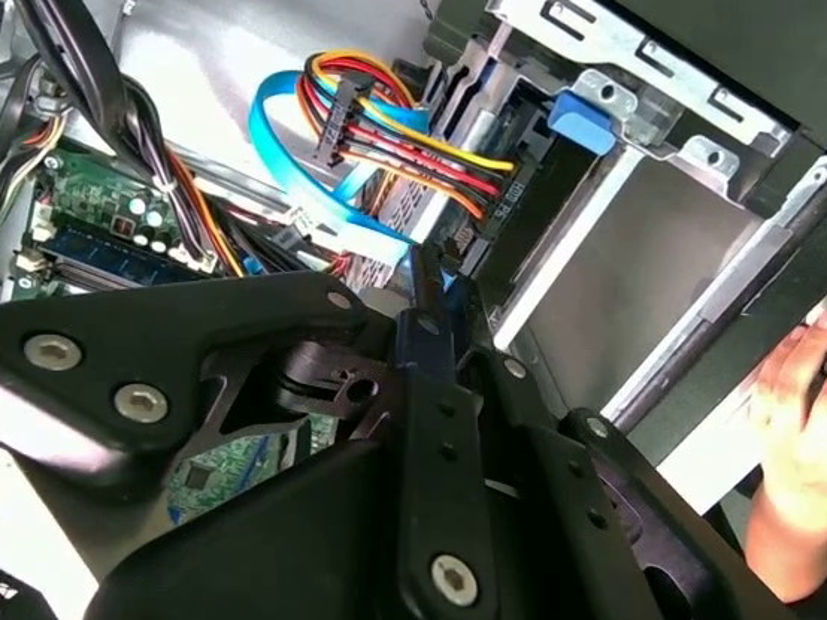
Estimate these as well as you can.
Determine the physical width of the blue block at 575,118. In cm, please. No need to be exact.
1 cm
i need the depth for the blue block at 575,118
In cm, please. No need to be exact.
14 cm
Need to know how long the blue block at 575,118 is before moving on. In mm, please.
18 mm
